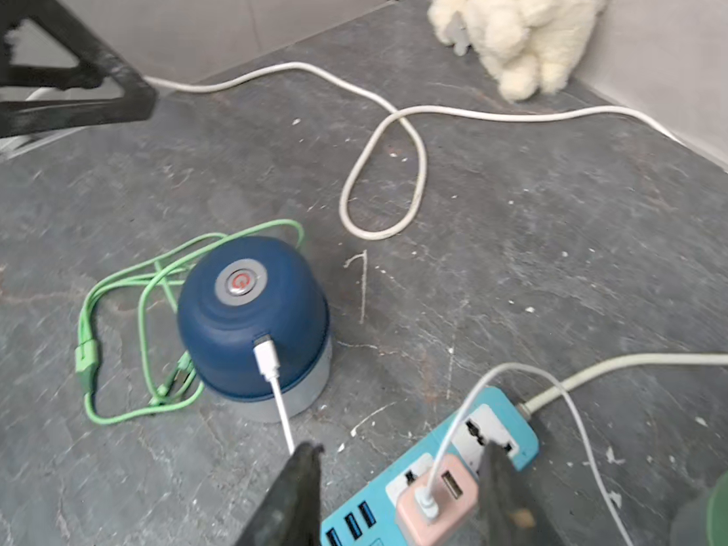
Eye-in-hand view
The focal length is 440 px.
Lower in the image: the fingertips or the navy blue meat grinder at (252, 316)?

the fingertips

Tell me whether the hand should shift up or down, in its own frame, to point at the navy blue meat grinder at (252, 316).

down

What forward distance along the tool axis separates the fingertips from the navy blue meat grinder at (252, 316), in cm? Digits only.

13.2

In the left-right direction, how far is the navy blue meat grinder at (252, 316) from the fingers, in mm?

87 to the left

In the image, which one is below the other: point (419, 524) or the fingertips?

point (419, 524)

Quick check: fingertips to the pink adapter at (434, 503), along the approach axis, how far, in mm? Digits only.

74

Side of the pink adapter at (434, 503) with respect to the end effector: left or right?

right

